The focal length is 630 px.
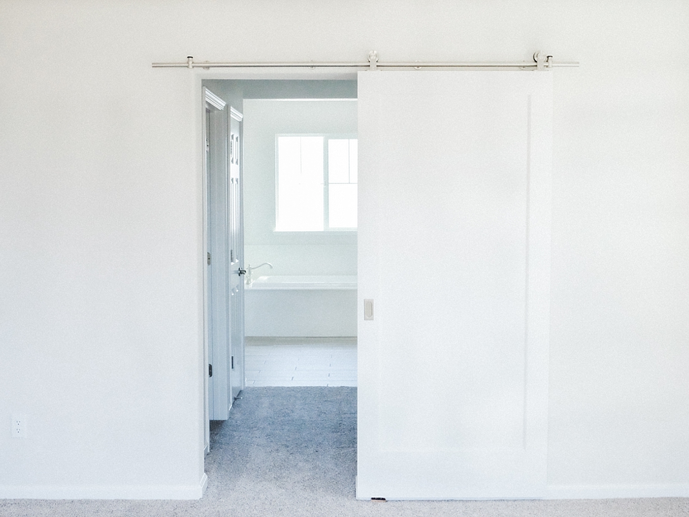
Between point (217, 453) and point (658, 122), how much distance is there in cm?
289

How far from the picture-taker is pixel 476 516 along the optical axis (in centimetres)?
288

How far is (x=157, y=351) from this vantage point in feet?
9.89

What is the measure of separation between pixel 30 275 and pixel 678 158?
311 cm

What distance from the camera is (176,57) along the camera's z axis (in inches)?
115

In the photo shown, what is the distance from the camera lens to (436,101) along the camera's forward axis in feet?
9.49

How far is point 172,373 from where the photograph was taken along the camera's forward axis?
3.02 meters

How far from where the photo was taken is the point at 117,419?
3.04 m

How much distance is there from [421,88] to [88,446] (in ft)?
7.60

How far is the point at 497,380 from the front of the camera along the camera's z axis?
2.99 metres

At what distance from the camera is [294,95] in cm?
485

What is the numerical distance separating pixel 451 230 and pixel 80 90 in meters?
1.84

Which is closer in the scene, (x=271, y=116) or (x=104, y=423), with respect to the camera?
(x=104, y=423)

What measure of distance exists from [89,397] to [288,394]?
1948 mm

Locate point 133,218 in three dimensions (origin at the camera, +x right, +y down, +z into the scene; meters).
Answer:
(-0.99, -0.19, 2.96)

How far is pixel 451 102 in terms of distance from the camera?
2890mm

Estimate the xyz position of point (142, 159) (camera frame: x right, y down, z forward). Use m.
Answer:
(-0.94, -0.46, 2.94)

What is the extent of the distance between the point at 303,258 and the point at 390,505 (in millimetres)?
4706

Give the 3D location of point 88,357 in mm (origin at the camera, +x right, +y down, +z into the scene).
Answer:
(-1225, 474, 3022)

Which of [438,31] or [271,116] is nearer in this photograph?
[438,31]
